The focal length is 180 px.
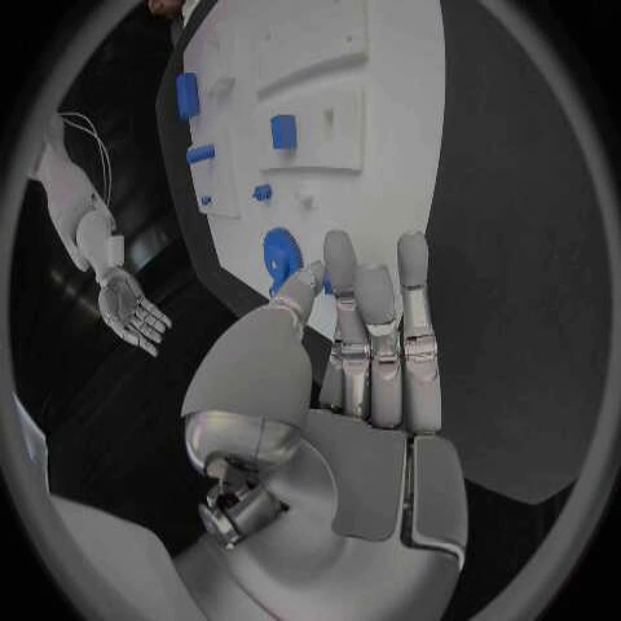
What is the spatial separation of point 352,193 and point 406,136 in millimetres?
59

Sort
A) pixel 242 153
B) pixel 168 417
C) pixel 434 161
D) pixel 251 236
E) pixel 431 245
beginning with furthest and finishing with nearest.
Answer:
1. pixel 168 417
2. pixel 251 236
3. pixel 242 153
4. pixel 431 245
5. pixel 434 161

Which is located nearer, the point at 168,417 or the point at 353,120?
the point at 353,120

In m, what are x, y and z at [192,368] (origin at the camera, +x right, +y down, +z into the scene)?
(-0.533, 0.196, 0.648)

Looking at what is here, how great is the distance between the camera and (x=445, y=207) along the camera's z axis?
0.328ft

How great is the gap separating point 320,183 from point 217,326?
820 millimetres

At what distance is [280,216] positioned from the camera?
188 mm

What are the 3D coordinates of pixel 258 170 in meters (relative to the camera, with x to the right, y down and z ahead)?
(-0.064, -0.131, 0.172)

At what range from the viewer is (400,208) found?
0.392 ft

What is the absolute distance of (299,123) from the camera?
0.117 metres

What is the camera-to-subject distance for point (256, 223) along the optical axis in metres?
0.216

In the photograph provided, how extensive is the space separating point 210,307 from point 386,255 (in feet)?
3.226

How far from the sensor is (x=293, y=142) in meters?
0.120

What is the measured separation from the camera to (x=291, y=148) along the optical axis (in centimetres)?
12.9

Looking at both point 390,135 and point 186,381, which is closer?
point 390,135

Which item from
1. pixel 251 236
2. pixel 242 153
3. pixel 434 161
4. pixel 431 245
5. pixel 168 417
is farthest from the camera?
pixel 168 417

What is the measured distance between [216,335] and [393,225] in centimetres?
83.8

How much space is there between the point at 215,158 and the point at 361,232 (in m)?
0.214

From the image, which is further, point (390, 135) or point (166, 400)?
point (166, 400)

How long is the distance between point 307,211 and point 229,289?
30.0cm

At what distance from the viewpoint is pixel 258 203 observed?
0.647 ft

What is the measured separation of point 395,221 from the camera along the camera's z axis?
12.7 centimetres

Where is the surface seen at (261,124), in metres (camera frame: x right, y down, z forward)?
(-0.054, -0.155, 0.138)
